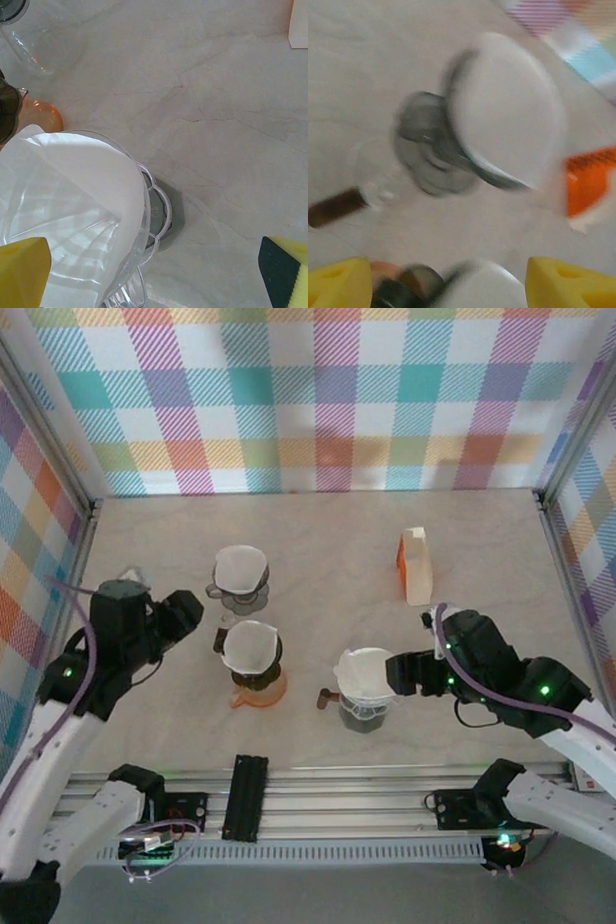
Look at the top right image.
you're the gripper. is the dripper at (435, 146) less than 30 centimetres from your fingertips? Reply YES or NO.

YES

